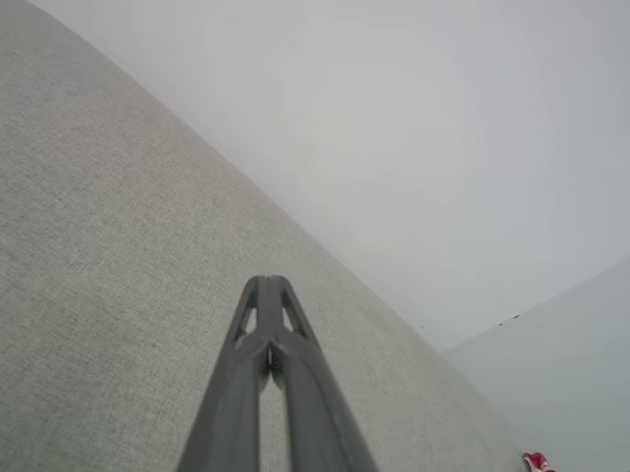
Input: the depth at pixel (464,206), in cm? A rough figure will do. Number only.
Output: 70
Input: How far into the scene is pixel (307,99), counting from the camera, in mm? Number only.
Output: 566
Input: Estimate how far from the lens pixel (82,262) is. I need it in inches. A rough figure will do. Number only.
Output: 7
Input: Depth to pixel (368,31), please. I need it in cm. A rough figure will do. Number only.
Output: 51
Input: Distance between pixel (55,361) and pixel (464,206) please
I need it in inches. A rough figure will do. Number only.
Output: 27
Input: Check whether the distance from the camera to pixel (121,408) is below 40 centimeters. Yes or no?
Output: yes
